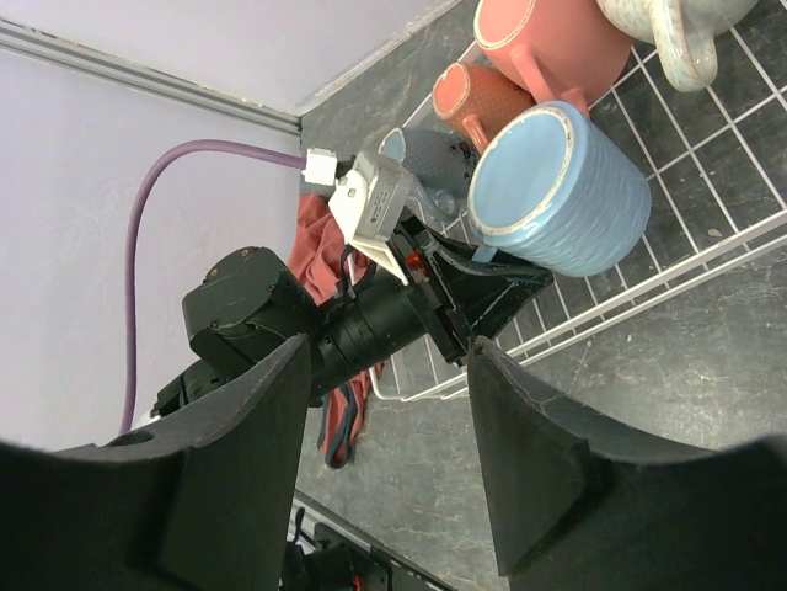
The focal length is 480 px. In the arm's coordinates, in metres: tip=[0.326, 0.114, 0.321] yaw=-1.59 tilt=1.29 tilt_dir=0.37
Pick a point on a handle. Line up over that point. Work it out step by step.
Handle: pixel (686, 52)
Where the gripper would land: (740, 375)
Offset right in the picture ≈ 0.030 m, after correcting for the viewing angle (in raw pixels, the point is left of the landing spot)
Offset up in the picture ≈ 0.185 m
Picture right, in the arm's axes = (cos(yaw), sin(yaw)) = (cos(-1.59), sin(-1.59)) = (-0.019, -1.000)
Picture up, in the arm's axes = (-sin(yaw), cos(yaw)) = (1.000, -0.019)
Move = offset right × picture right + offset up × picture up = 0.030 × (-0.019, -1.000) + 0.185 × (1.000, -0.019) = (0.184, -0.034) m
New position = tip + move = (0.326, 0.114) + (0.184, -0.034) = (0.510, 0.080) m
Distance to move = √(0.184² + (-0.034)²) = 0.187 m
Lined up before moving (within 0.02 m)? 0.187 ≥ 0.02, so no
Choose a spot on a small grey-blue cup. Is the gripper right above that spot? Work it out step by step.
Small grey-blue cup: pixel (558, 200)
Where the gripper would land: (740, 375)
Offset right in the picture ≈ -0.026 m
Offset up in the picture ≈ 0.096 m
Picture right, in the arm's axes = (cos(yaw), sin(yaw)) = (cos(-1.59), sin(-1.59)) = (-0.019, -1.000)
Picture up, in the arm's axes = (-sin(yaw), cos(yaw)) = (1.000, -0.019)
Move = offset right × picture right + offset up × picture up = -0.026 × (-0.019, -1.000) + 0.096 × (1.000, -0.019) = (0.096, 0.024) m
New position = tip + move = (0.326, 0.114) + (0.096, 0.024) = (0.422, 0.138) m
Distance to move = √(0.096² + 0.024²) = 0.099 m
Lined up (within 0.02 m)? 0.099 ≥ 0.02, so no
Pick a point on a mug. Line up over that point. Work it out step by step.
Mug: pixel (558, 48)
Where the gripper would land: (740, 375)
Offset right in the picture ≈ -0.041 m
Offset up in the picture ≈ 0.225 m
Picture right, in the arm's axes = (cos(yaw), sin(yaw)) = (cos(-1.59), sin(-1.59)) = (-0.019, -1.000)
Picture up, in the arm's axes = (-sin(yaw), cos(yaw)) = (1.000, -0.019)
Move = offset right × picture right + offset up × picture up = -0.041 × (-0.019, -1.000) + 0.225 × (1.000, -0.019) = (0.226, 0.037) m
New position = tip + move = (0.326, 0.114) + (0.226, 0.037) = (0.552, 0.151) m
Distance to move = √(0.226² + 0.037²) = 0.229 m
Lined up before moving (within 0.02 m)? 0.229 ≥ 0.02, so no
